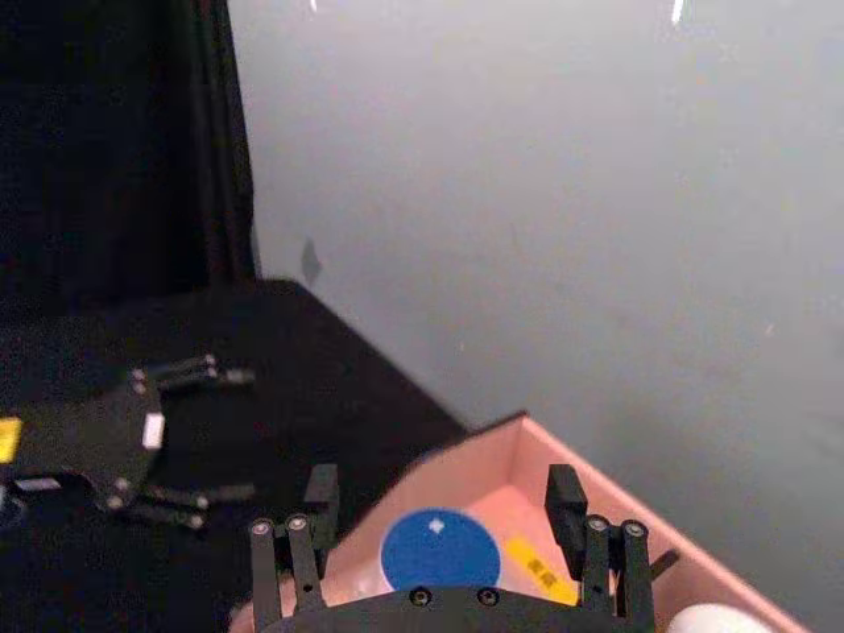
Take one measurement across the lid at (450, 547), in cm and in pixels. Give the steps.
True size ≈ 5.1 cm
Opposite edges: (382, 550), (497, 545)
Size in pixels = √((497 - 382)² + (550 - 545)²) = 115 px
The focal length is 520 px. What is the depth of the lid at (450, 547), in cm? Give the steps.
Distance = focal length · true size / size in pixels = 520 · 5.1 / 115 = 23.1 cm
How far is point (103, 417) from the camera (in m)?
0.29
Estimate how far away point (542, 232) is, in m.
0.39
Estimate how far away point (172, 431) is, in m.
0.49
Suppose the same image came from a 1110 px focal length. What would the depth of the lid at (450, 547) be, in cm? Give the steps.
Distance = focal length · true size / size in pixels = 1110 · 5.1 / 115 = 49.2 cm
